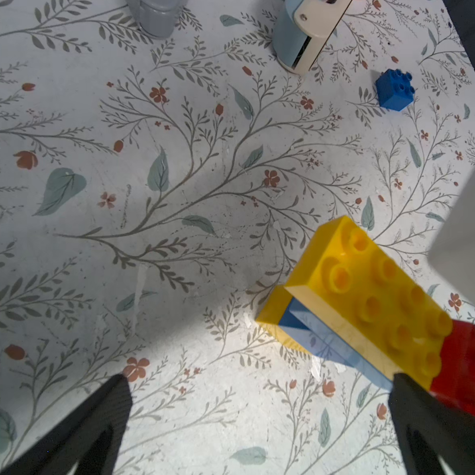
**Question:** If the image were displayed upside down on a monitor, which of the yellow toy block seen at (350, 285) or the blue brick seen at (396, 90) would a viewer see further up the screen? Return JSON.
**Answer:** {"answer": "the yellow toy block"}

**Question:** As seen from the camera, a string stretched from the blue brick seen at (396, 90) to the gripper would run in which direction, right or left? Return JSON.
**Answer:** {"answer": "left"}

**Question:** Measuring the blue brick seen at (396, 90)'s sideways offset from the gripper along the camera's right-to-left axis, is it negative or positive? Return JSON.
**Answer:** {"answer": "negative"}

